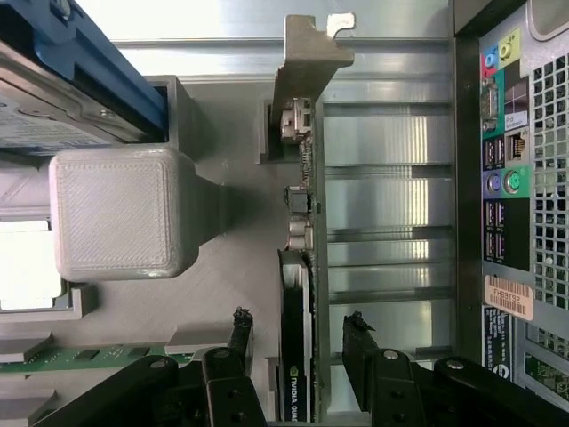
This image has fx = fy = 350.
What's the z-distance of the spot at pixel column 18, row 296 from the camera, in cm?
I'd say 19.3 cm.
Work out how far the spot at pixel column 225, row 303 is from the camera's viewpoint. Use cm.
The depth is 21.6 cm.
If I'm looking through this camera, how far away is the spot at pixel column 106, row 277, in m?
Maybe 0.074 m.
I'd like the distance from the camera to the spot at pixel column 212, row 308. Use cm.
It's about 21.5 cm away.
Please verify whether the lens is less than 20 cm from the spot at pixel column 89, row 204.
yes
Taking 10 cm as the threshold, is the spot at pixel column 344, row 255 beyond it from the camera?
yes
